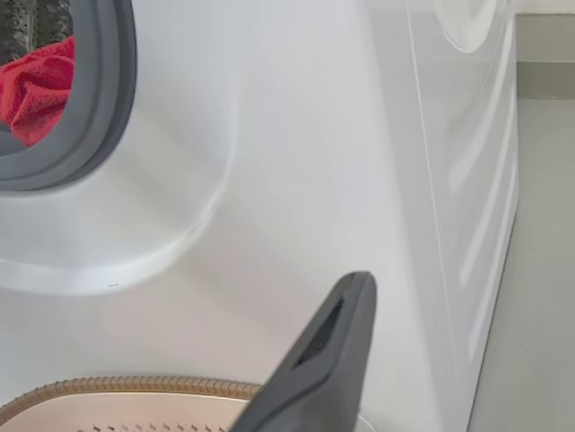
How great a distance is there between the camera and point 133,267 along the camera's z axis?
16.68 inches

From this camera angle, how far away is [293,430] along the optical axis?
2.77 inches

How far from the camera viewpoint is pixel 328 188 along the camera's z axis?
29.4 centimetres

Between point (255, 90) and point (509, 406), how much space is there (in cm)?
38.8

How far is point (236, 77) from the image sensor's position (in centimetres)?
27.6

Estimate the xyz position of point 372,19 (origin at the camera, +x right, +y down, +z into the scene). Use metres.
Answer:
(0.033, -0.080, 0.232)

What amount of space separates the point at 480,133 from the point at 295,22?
231 mm

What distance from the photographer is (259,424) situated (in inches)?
2.79

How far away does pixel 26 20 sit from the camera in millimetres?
676

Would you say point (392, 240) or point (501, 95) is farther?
point (501, 95)

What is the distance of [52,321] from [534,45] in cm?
79.2

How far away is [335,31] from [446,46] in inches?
4.51

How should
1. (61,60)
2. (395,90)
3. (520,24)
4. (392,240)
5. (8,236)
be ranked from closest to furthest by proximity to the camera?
(395,90), (392,240), (61,60), (8,236), (520,24)

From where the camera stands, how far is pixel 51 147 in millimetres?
391

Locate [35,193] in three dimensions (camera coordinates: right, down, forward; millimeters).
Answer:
(-157, -16, 434)

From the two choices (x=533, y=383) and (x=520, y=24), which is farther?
(x=520, y=24)

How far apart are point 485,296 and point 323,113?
1.004 feet

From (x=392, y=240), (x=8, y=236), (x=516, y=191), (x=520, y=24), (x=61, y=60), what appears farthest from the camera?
(x=520, y=24)

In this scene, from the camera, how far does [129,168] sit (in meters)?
0.378

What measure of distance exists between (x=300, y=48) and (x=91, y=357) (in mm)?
351

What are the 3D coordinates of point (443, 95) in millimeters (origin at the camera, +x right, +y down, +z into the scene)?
(89, -71, 326)

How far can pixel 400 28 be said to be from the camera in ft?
0.842
